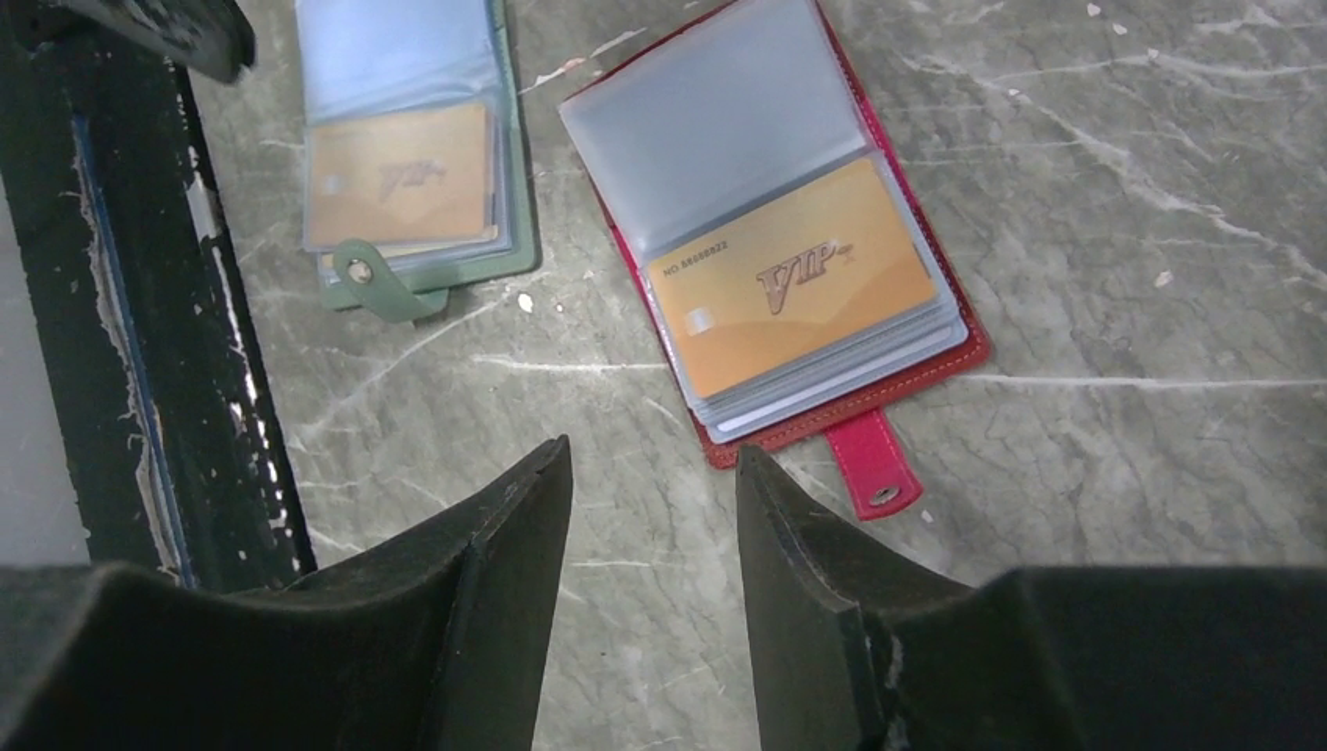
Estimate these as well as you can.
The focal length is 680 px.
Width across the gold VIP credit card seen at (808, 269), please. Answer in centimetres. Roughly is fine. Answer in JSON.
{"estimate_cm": 5}
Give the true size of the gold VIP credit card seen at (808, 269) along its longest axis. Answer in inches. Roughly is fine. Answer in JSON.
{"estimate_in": 3}
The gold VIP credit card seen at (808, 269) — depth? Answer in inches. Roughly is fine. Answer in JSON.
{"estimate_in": 9}
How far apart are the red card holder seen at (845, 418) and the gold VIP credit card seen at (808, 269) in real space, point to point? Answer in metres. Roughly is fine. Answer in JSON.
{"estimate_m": 0.05}
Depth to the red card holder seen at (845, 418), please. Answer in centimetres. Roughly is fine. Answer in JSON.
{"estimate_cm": 23}
